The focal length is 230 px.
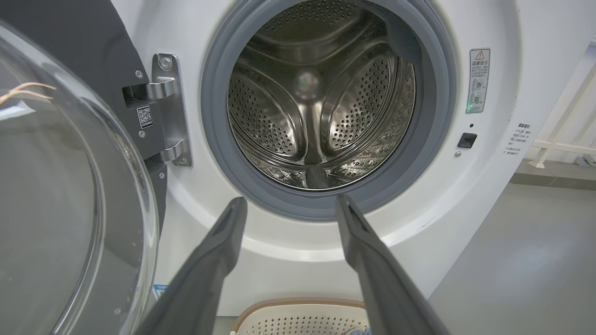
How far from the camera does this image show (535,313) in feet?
1.78

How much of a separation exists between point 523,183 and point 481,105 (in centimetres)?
128.2

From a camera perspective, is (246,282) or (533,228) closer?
(246,282)

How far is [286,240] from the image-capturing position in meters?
0.40

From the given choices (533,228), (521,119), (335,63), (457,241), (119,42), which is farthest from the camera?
(533,228)

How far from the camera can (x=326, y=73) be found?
1.900 ft

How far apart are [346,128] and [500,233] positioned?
0.72 m

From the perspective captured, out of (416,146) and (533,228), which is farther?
(533,228)

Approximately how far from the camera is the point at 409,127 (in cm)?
36.8

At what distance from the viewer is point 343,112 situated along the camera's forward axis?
635 millimetres

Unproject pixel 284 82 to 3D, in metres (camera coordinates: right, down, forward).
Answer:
(-0.031, -0.203, 0.590)

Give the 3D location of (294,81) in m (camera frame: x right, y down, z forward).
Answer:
(-0.005, -0.205, 0.589)

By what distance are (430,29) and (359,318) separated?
48.1 centimetres

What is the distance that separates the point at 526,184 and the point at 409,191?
4.204 feet

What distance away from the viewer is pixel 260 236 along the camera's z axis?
394mm

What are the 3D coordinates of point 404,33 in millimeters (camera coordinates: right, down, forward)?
(138, -164, 288)

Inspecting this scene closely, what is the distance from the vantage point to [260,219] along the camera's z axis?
1.246 ft

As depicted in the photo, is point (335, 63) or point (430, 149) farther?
point (335, 63)

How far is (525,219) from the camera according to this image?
896 millimetres

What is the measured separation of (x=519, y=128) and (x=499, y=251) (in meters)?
0.68

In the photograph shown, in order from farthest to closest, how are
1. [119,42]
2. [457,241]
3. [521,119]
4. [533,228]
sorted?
[533,228]
[457,241]
[521,119]
[119,42]

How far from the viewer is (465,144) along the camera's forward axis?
1.056ft

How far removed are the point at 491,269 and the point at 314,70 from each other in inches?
30.99
